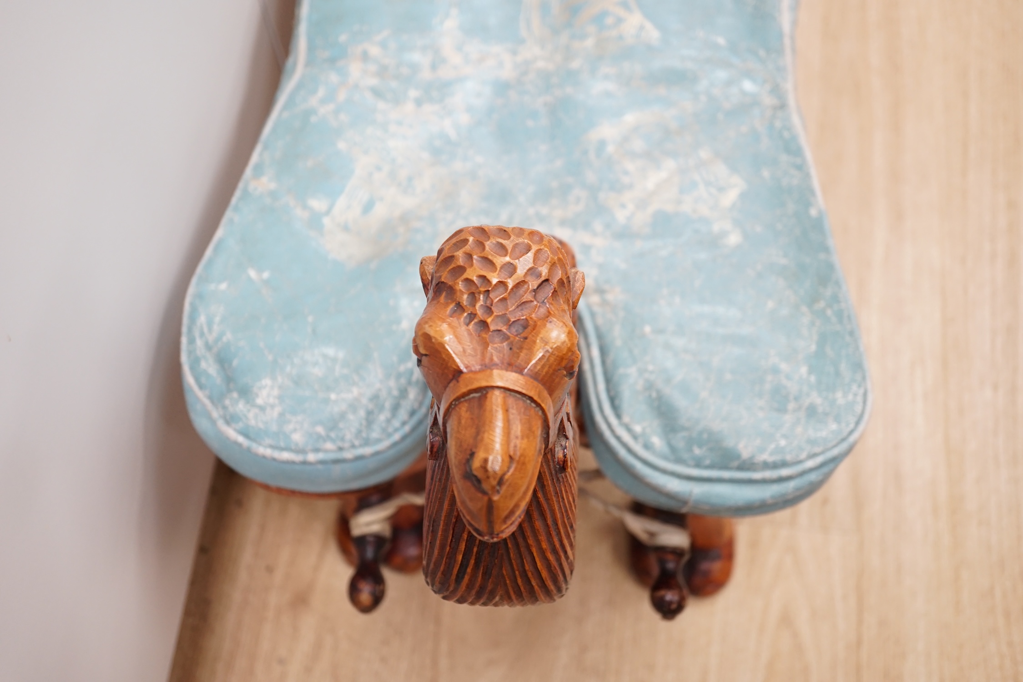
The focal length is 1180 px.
Tell me if pixel (347,446) is nearer to the camera than 40 cm. Answer in JSON. -> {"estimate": false}
Tell me if the camel head located at (498,366) is nearer to the camera than 100 cm. Answer in JSON. -> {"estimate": true}
Tell me if pixel (524,392) is nearer to the camera than 41 cm. Answer in JSON. -> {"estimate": false}
Tell me if pixel (116,179) is nearer to the camera than 120 cm. Answer in JSON. -> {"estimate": true}
Tell me if pixel (296,462) is nearer to the camera than 40 cm. Answer in JSON. -> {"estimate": false}
